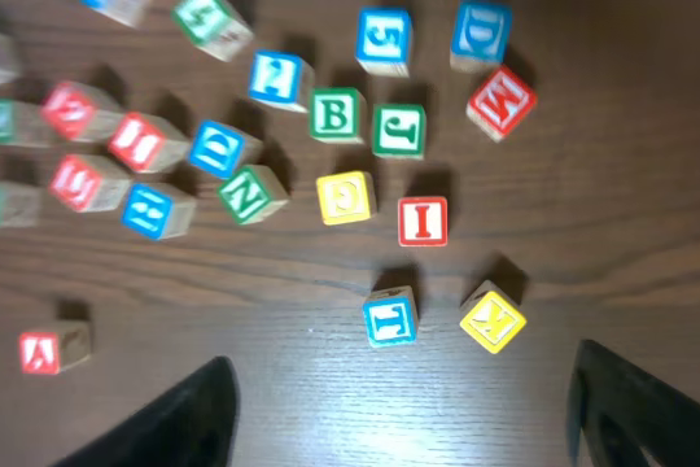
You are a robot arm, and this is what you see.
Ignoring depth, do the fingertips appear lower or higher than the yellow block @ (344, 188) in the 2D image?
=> lower
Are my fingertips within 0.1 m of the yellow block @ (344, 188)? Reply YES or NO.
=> NO
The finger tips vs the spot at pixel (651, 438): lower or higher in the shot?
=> higher
